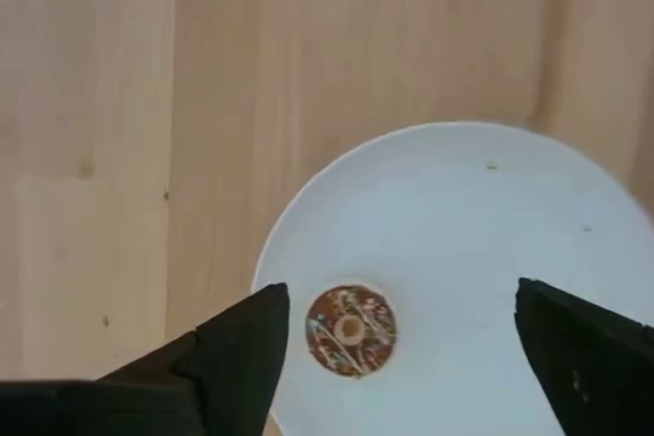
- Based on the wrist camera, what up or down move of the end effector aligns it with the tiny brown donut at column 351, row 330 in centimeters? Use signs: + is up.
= -6.1
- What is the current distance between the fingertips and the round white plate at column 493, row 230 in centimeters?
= 9.5
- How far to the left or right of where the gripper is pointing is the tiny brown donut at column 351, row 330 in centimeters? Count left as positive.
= +1.6
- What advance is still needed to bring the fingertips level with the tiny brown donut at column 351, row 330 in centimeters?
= 6.7
